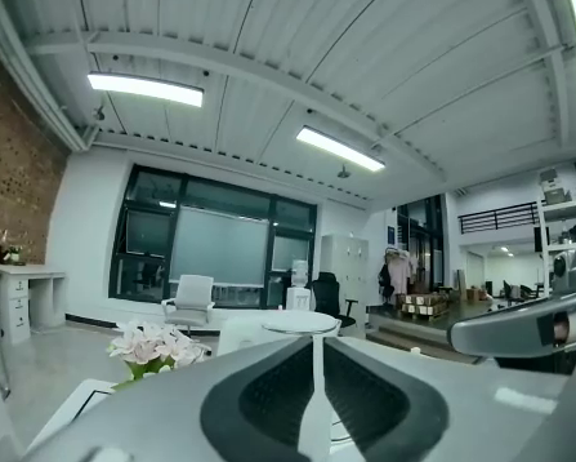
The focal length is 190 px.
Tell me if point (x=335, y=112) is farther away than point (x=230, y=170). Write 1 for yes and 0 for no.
0
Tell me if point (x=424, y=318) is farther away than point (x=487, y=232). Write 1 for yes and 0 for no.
0
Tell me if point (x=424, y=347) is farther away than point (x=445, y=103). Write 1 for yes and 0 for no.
1
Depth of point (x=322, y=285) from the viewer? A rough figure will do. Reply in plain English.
The depth is 10 ft.
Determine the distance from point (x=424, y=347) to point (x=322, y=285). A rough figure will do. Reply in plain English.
I'd say 6 ft.
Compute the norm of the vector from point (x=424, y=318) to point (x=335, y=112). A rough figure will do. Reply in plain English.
Around 12 ft.
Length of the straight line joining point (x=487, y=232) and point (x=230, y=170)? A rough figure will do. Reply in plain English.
My estimate is 27 ft.
